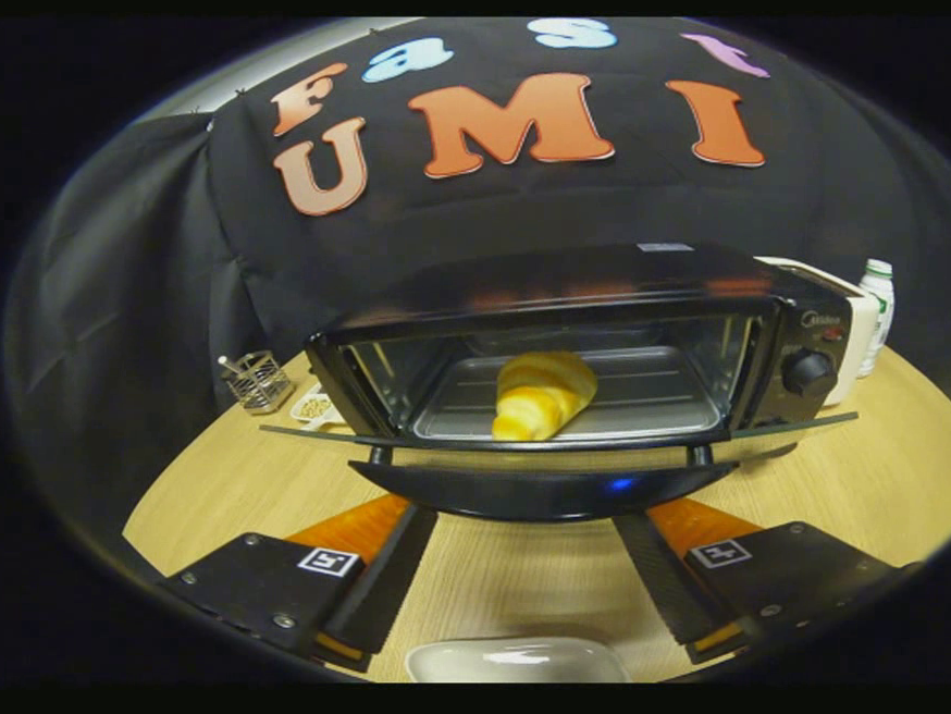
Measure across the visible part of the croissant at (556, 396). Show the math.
Physical span ≈ 8.0 cm
Edges: (497, 396), (593, 396)
Span in pixels = 593 - 497 = 96 px
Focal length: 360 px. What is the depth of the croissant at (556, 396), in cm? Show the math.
Depth = focal length * physical span / span in pixels = 360 * 8.0 / 96 = 30.0 cm
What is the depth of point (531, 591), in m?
0.213
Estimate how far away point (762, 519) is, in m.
0.225
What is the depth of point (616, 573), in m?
0.216
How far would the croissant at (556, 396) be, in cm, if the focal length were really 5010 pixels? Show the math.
Depth = focal length * physical span / span in pixels = 5010 * 8.0 / 96 = 417.5 cm
